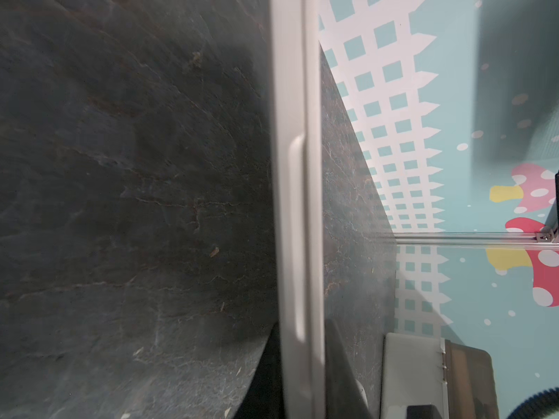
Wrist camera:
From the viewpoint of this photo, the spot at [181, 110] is 16.2 cm away.
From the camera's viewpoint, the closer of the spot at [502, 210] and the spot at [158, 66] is the spot at [158, 66].
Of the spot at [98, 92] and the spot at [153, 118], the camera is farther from the spot at [153, 118].
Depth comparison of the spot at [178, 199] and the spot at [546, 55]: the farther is the spot at [546, 55].
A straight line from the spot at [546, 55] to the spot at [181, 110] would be 51.0 cm long.
